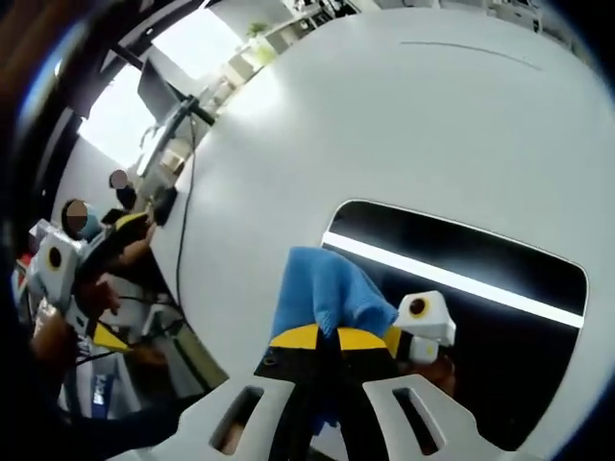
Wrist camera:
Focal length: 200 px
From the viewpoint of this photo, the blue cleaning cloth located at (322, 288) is 115 mm away.
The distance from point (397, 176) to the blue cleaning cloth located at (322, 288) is 108 mm.
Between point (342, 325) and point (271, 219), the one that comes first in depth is point (342, 325).
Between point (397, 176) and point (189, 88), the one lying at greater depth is point (189, 88).
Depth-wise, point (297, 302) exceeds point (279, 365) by 55 mm.
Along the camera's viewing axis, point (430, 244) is 120 mm out.
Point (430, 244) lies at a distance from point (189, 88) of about 4337 mm.
